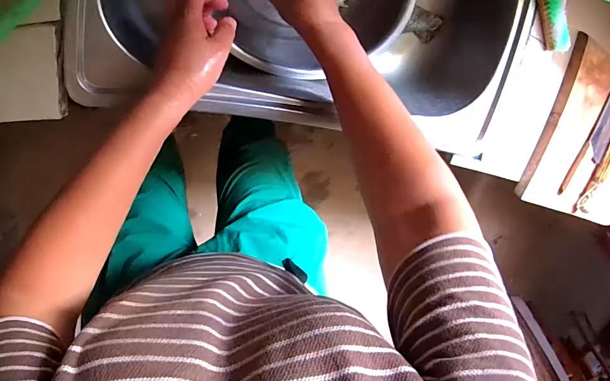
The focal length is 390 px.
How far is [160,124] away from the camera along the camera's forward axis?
1.022ft

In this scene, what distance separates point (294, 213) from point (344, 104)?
32.1 centimetres

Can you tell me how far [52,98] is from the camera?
32.5cm

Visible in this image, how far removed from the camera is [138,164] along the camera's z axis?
1.016 ft

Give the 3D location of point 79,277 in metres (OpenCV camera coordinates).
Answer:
(-0.184, 0.068, 0.277)

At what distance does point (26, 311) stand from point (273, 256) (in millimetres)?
380

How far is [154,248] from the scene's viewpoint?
0.555 metres

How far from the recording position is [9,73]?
294 mm

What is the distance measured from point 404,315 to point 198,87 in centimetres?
25.0

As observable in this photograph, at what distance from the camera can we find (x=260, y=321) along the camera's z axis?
0.892 feet

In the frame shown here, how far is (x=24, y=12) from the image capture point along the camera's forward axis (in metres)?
0.210

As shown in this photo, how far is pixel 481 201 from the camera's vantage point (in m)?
1.674

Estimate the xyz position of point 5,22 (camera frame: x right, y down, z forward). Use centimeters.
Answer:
(-20.9, -13.9, 20.8)

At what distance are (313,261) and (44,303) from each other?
0.430 m

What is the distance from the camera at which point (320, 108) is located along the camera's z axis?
42.8 cm

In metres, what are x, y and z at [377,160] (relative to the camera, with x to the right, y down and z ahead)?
(0.065, -0.027, 0.344)
